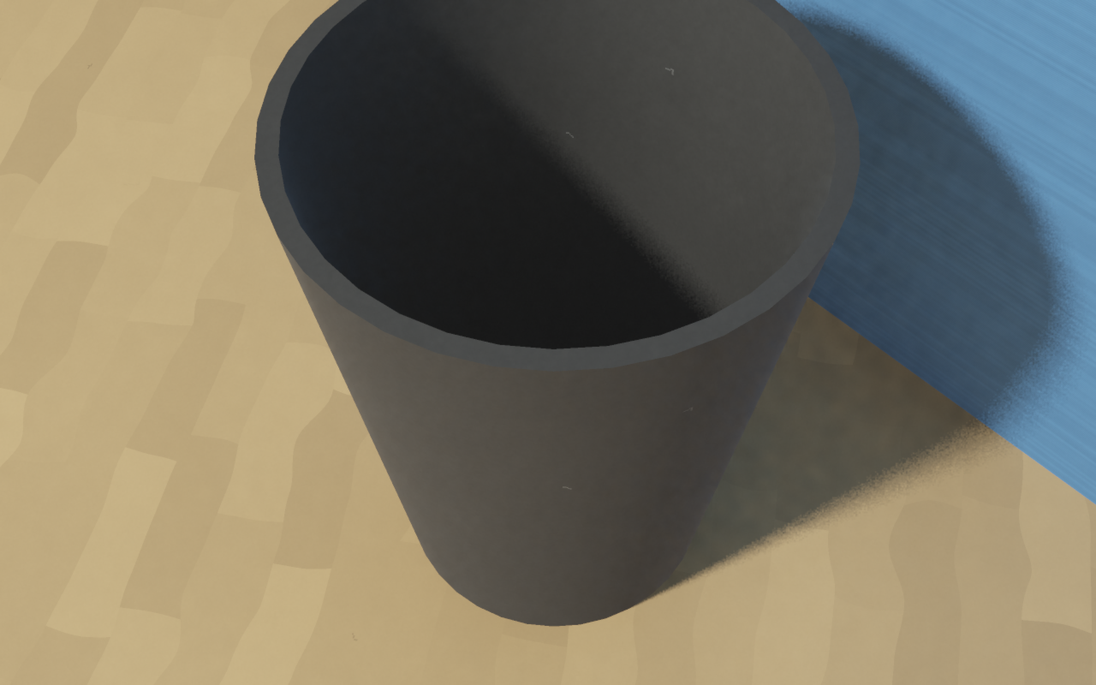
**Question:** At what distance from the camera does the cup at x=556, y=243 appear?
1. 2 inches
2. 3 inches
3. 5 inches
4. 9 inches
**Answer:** 4

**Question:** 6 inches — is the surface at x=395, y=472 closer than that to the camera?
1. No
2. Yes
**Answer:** 1

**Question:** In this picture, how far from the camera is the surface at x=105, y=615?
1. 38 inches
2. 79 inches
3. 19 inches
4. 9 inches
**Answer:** 4

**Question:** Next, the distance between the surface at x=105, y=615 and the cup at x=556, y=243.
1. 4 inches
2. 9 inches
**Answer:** 1

